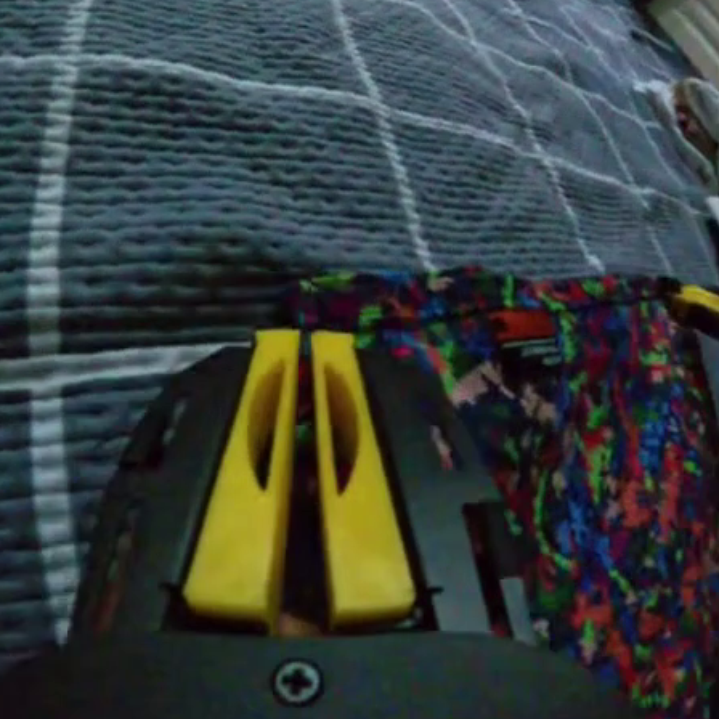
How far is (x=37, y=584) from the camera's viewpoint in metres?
0.133

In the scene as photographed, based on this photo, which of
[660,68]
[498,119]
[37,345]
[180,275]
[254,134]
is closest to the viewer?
[37,345]

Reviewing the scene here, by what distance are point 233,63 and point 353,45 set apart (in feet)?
0.430

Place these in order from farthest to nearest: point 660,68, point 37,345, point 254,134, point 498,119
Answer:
point 660,68 → point 498,119 → point 254,134 → point 37,345

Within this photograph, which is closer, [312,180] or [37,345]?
[37,345]

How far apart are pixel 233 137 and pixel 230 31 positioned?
114 millimetres

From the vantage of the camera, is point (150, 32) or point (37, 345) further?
point (150, 32)

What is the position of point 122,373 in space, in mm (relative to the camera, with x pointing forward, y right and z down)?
(175, -100, 7)

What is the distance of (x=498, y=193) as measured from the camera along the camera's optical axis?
14.44 inches

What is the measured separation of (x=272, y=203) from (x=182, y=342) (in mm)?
99

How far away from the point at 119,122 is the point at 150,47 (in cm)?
7.7

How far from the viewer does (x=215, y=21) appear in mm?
267

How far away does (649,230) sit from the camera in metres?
0.533

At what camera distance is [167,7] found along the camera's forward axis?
0.250 m

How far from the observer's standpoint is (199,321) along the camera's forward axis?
0.201m

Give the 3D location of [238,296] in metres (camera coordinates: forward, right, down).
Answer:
(0.216, -0.059, -0.031)

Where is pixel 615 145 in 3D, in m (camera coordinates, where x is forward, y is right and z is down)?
(0.581, 0.395, -0.313)

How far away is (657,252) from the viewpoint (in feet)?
1.724

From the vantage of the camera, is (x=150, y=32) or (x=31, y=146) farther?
(x=150, y=32)

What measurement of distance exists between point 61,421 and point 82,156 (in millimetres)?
136

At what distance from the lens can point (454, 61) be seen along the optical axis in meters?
0.422

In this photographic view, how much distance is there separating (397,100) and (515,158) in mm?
142

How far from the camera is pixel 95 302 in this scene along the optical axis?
0.175 metres
